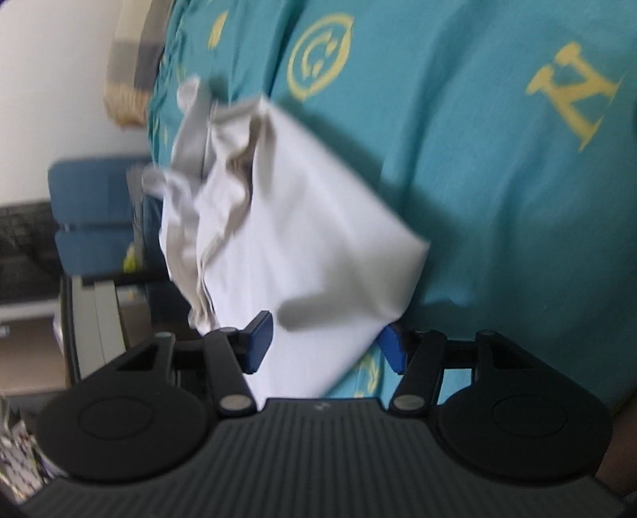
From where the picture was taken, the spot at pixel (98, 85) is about eighty centimetres away.
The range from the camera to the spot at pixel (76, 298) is sixty-nine centimetres.
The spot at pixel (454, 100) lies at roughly twelve centimetres from the camera.
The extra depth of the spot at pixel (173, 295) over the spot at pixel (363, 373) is one hundred ten centimetres.
